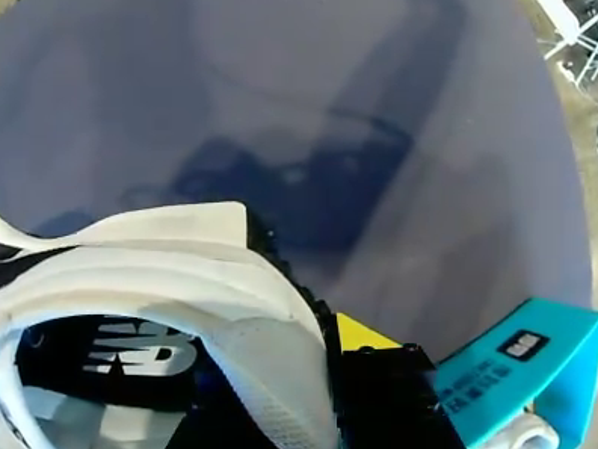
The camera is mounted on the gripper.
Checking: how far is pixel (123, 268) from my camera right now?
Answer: 8.2 centimeters
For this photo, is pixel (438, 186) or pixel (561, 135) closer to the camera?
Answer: pixel (438, 186)
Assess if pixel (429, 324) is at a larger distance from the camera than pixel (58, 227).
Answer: yes
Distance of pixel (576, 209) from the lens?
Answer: 42.1 centimeters
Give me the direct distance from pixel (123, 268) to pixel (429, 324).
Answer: 35.8 centimeters
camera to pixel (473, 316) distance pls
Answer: 36.8 centimeters
